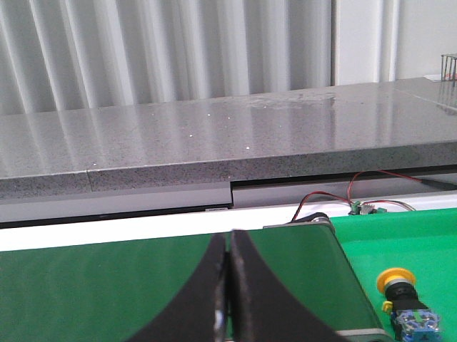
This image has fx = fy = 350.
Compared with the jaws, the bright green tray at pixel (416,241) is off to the right.
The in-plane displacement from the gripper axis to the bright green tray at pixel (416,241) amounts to 23.9cm to the right and 18.4cm down.
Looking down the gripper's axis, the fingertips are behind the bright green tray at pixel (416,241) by 29.5cm.
